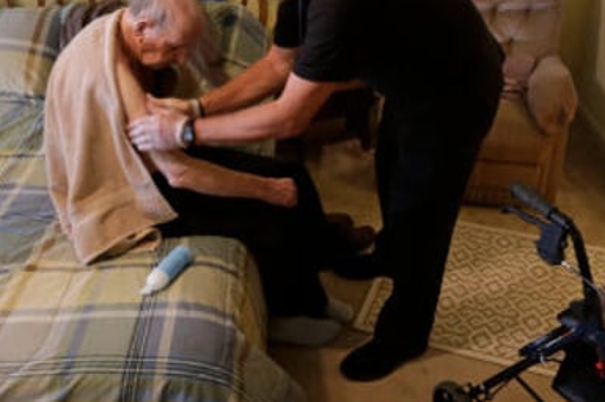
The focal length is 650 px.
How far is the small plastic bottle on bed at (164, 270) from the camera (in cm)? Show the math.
Opposite edges: (189, 247), (142, 296)
True span: about 16.6 cm
Span in the image = sqrt((189 - 142)^2 + (296 - 247)^2) = 68 px
Distance from the camera = focal length * true span / span in the image = 650 * 16.6 / 68 = 158.7 cm
